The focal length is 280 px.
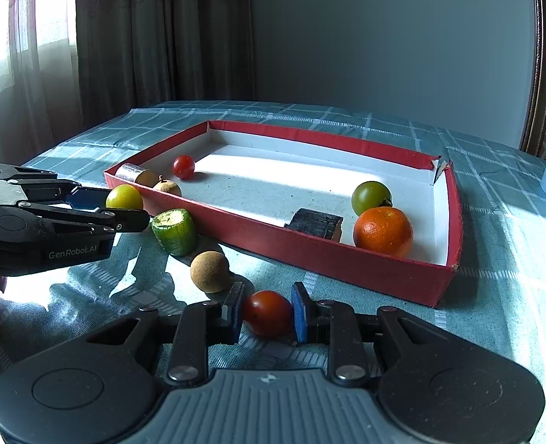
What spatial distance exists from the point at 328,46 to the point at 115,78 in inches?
33.35

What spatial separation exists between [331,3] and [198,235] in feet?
3.836

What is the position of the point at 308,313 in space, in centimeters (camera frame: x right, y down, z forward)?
(1.3, 3.3, 9.8)

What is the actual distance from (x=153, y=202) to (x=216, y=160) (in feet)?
0.440

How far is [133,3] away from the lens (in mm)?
659

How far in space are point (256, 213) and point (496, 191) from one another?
0.313m

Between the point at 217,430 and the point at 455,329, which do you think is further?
the point at 455,329

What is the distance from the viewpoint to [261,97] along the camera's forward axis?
1323 mm

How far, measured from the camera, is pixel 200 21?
3.213ft

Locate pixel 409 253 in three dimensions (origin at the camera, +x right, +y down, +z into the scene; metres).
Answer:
(0.105, 0.024, 0.201)

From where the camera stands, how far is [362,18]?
33.95 inches

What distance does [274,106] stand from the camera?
0.605 meters

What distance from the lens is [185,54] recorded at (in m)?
0.920

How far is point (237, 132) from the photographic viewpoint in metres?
0.372

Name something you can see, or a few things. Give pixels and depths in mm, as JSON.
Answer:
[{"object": "red tomato", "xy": [267, 313], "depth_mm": 119}, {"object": "tray", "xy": [309, 249], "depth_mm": 175}]

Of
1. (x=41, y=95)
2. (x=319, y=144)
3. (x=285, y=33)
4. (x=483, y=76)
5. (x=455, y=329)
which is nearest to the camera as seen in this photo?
(x=455, y=329)

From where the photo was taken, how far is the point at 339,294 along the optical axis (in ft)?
0.567

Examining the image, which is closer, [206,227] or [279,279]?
[279,279]
